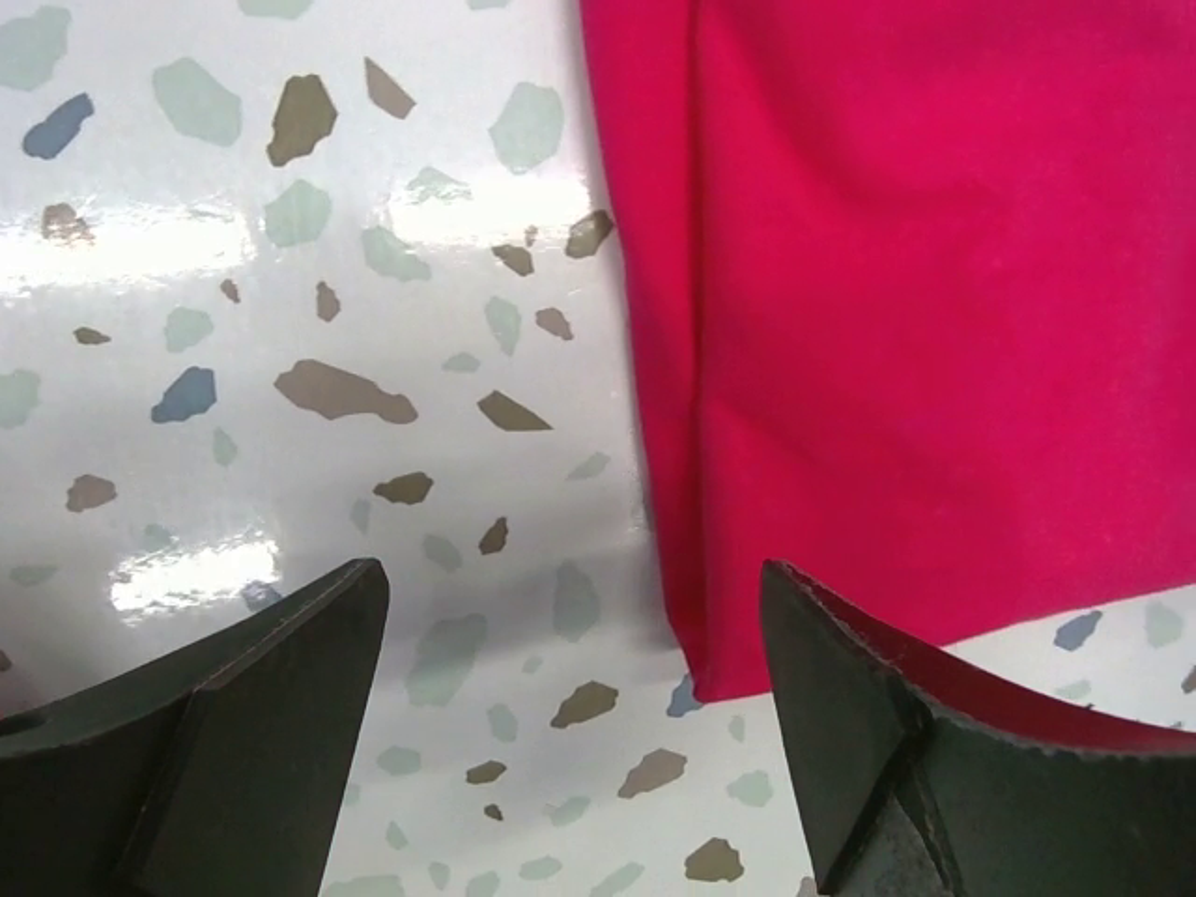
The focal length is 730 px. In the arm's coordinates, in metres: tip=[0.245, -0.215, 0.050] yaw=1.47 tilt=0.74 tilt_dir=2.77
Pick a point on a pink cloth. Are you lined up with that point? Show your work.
Pink cloth: at (907, 219)
Spot straight below the gripper: (539, 530)
Error right in the image ≈ 0.086 m
Error up in the image ≈ 0.077 m
Image right, in the arm's axes = (cos(yaw), sin(yaw)) = (cos(1.47), sin(1.47)) = (0.101, 0.995)
Image up, in the arm's axes = (-sin(yaw), cos(yaw)) = (-0.995, 0.101)
Move = error right · image right + error up · image up = 0.086 · (0.101, 0.995) + 0.077 · (-0.995, 0.101) = (-0.068, 0.093) m
Goal = tip + move = (0.245, -0.215) + (-0.068, 0.093) = (0.177, -0.122) m
Length of the move = √((-0.068)² + 0.093²) = 0.115 m
Lined up (within 0.02 m)? 0.115 ≥ 0.02, so no
